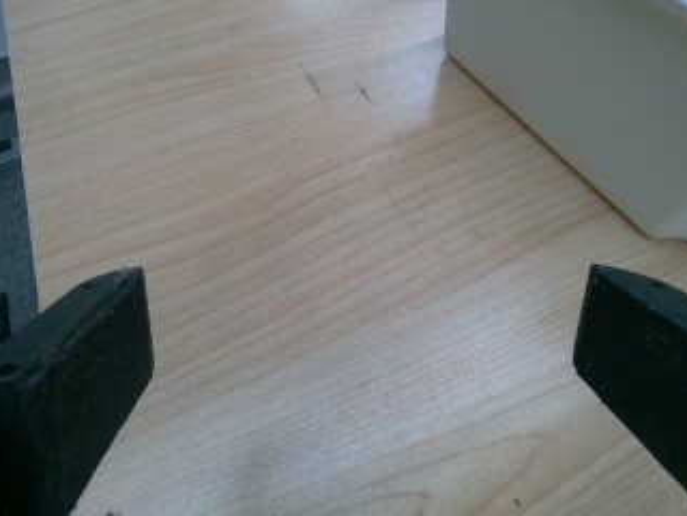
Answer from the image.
Measure point <78, 366> to point <436, 310>, straight line. In cm, please. No need to be exact.
Around 13 centimetres.
Measure point <381, 166> to point <86, 418>, straight line. In cm, please. No need to be exact.
Around 17 centimetres.
Measure point <612, 44> to point <340, 443>, straight line. In cm, please. No need to be exact.
Around 17 centimetres.
Given point <340, 443> and point <78, 366>, return the one closer to the camera.
The closer one is point <78, 366>.
Which is the far one, point <612, 44> or point <198, 110>?
Point <198, 110> is more distant.
Give the depth of point <436, 310> relative to the camera. In cm, please. No need to be exact.
About 18 centimetres.
What is the distance between the camera and point <86, 418>? In cm, please. No need to be exact.
That's 7 centimetres.
